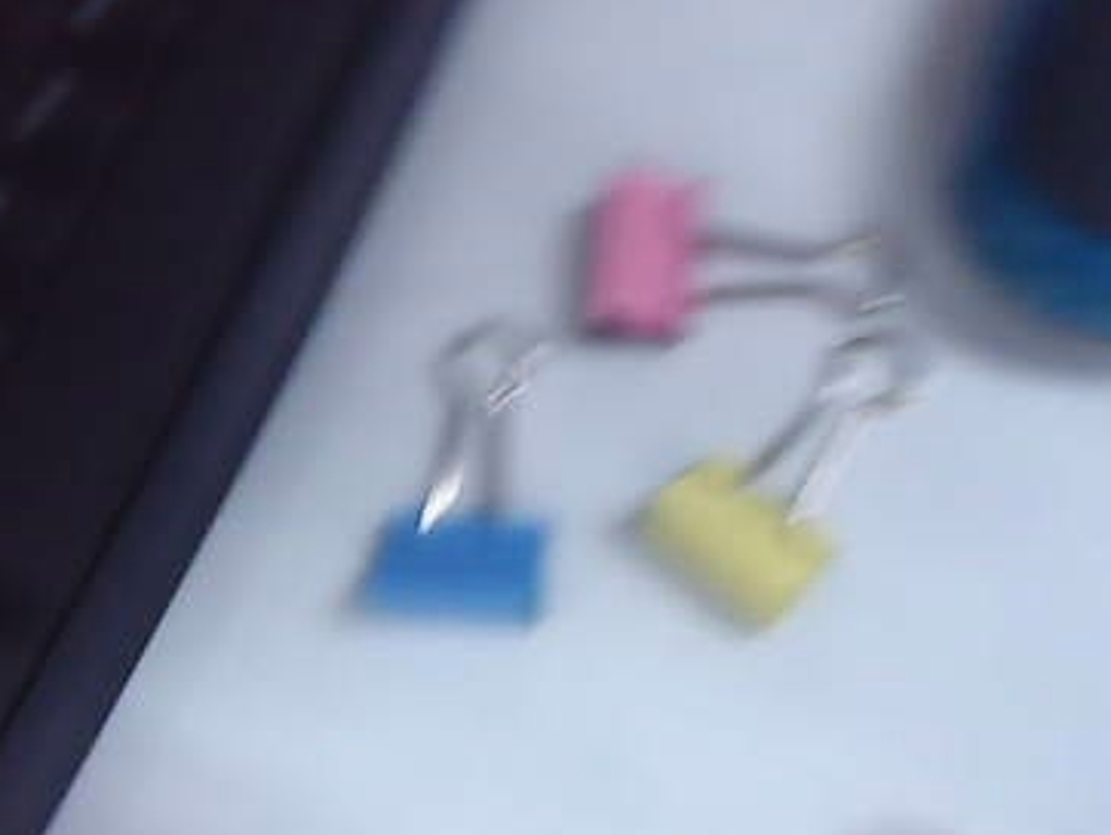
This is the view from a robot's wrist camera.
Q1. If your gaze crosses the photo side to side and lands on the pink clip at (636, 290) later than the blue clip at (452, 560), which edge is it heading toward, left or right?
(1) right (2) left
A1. (1) right

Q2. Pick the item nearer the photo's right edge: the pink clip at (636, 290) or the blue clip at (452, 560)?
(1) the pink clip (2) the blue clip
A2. (1) the pink clip

